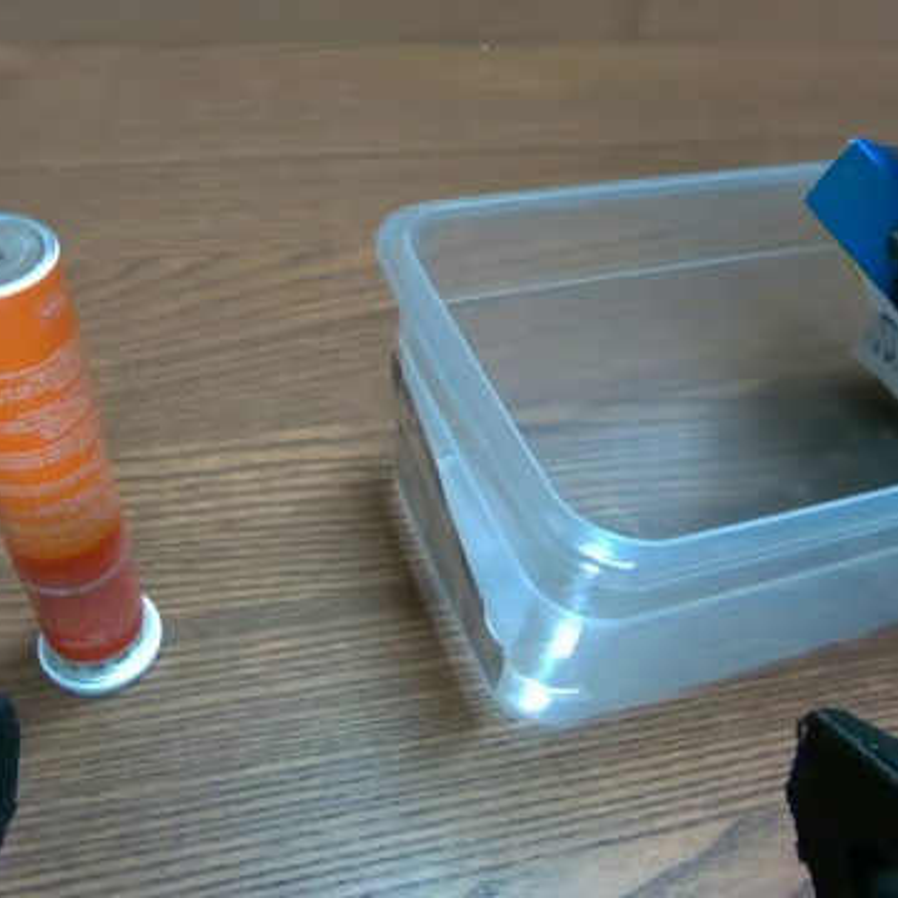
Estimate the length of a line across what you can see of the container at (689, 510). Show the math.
Real size ~ 15.4 cm
Edge pixels: (723, 174), (845, 637)
Size in the image = sqrt((845 - 723)**2 + (637 - 174)**2) = 479 px
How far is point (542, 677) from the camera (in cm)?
21.3
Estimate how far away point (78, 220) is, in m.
0.385
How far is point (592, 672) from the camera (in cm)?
21.5
